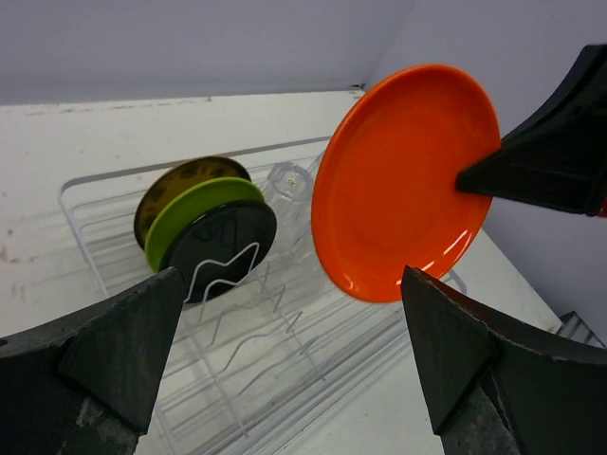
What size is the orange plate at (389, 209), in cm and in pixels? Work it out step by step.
Actual size ≈ 14.6 cm
Edge pixels: (350, 294), (461, 71)
Size in pixels = √((461 − 350)² + (294 − 71)²) = 249 px
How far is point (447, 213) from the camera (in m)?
0.27
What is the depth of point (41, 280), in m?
0.39
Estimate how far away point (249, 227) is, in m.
0.42
